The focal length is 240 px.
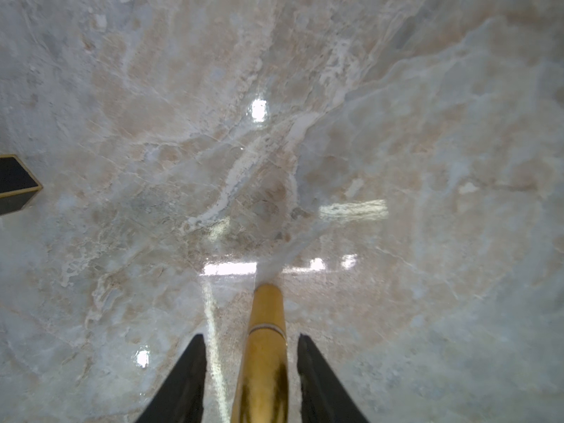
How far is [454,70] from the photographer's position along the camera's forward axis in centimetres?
11.6

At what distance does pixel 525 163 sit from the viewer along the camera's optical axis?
0.418 feet

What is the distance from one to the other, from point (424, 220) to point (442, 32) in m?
0.080

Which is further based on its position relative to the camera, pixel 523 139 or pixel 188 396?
pixel 523 139

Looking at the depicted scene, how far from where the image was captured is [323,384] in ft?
0.231

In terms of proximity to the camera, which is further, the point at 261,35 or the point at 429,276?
the point at 429,276

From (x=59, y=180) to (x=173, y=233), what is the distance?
71 mm

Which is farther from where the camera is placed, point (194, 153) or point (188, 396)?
point (194, 153)

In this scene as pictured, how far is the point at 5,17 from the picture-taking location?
101 millimetres

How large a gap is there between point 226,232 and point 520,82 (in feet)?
0.498

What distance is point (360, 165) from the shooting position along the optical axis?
0.411 feet

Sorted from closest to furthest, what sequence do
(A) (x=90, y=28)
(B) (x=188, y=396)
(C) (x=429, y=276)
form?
(B) (x=188, y=396) < (A) (x=90, y=28) < (C) (x=429, y=276)

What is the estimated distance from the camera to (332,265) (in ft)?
0.454

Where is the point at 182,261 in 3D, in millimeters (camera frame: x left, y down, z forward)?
(60, 28, 135)

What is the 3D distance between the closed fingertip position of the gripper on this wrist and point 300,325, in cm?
5.9

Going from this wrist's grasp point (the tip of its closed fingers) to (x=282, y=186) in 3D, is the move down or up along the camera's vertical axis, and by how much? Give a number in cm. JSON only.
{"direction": "up", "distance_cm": 6.3}

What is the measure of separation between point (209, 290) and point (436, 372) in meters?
0.147

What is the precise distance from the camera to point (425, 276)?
141mm

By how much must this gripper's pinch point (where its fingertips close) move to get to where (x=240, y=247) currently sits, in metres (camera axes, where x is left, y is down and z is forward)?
(0.014, -0.031, 0.040)

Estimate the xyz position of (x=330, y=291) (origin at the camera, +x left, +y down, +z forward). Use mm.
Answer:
(-27, 44, 142)

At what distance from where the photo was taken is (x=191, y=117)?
11.6 centimetres

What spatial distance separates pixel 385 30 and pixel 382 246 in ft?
0.318

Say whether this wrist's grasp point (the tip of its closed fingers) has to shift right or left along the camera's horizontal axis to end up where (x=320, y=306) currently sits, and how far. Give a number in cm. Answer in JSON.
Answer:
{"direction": "right", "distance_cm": 3.3}

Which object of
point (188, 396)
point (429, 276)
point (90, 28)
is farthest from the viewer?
point (429, 276)

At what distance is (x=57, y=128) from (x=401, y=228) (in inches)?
7.54

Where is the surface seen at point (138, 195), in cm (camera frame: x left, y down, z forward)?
(8.1, -0.9, 12.5)

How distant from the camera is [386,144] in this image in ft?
0.404
